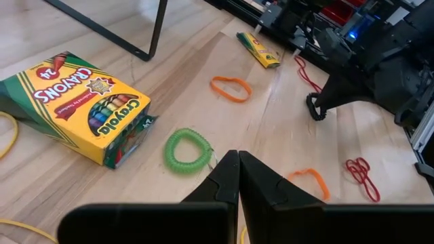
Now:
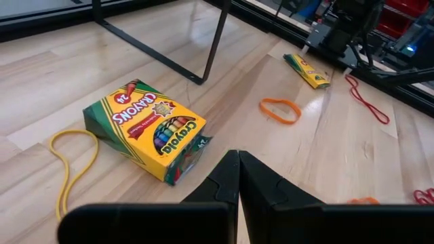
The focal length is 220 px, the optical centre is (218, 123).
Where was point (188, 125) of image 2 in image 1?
[130, 104]
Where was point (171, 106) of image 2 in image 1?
[111, 82]
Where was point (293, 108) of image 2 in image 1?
[245, 87]
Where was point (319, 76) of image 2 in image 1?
[270, 55]
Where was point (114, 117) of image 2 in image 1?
[37, 95]
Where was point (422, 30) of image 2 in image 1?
[362, 19]
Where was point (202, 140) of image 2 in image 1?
[147, 120]
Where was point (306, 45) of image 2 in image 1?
[259, 25]
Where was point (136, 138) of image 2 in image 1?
[66, 118]
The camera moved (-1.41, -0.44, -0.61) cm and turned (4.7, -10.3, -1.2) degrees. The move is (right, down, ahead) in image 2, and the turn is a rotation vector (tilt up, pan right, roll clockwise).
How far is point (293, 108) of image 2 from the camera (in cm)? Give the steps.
Same point in image 1: (245, 87)
Lens distortion: small
Without the rotation = (245, 87) rotated by (-4.7, 10.3, 1.2) degrees = (287, 105)
Shift in x = 287 - 293 = -6 px, too small to triangulate
Depth ≈ 34.3 cm
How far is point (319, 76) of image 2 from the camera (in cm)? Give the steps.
Same point in image 1: (270, 55)
Lens distortion: small
Without the rotation = (270, 55) rotated by (-4.7, 10.3, 1.2) degrees = (314, 72)
Shift in x = 314 - 319 = -5 px, too small to triangulate
Depth ≈ 41.8 cm
